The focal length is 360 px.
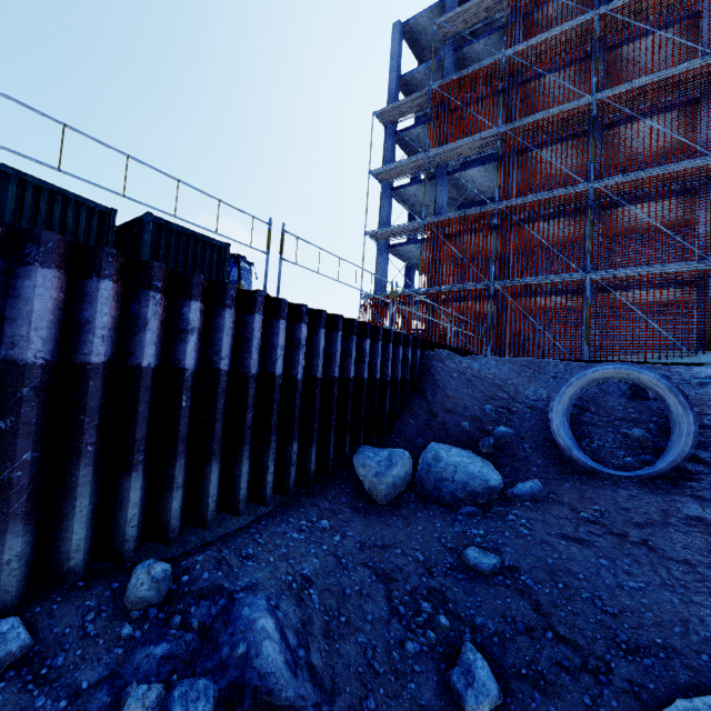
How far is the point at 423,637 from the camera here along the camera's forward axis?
3.97 metres

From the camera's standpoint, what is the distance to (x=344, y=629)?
391 centimetres

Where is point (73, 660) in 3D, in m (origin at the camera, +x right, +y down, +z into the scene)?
(-2.39, 2.59, 3.02)

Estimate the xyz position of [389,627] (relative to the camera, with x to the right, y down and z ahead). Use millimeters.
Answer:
(385, 3083, 4035)

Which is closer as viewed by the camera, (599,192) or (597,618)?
(597,618)

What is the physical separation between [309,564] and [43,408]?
3.43 metres

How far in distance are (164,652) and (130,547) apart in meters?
1.28

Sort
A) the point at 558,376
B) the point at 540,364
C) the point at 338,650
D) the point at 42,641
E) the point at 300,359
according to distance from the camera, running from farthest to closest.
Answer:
the point at 540,364, the point at 558,376, the point at 300,359, the point at 338,650, the point at 42,641

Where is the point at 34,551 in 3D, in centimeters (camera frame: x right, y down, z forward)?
(-312, 191, 346)

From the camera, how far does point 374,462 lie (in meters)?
6.11

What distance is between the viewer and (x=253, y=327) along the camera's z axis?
5.34 meters

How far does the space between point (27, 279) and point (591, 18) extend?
78.9 feet

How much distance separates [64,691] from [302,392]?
14.2ft

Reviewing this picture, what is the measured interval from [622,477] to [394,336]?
528 centimetres

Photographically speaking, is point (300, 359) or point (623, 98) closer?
point (300, 359)

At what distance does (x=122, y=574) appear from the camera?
12.6 ft

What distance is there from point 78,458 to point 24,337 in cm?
129

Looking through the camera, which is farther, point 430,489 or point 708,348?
point 708,348

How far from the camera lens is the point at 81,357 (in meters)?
3.67

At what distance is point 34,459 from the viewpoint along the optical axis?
3377mm

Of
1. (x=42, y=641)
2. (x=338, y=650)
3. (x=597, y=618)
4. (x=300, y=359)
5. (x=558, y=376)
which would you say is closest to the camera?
(x=42, y=641)

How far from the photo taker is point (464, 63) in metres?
23.2

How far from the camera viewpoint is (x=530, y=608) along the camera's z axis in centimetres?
423
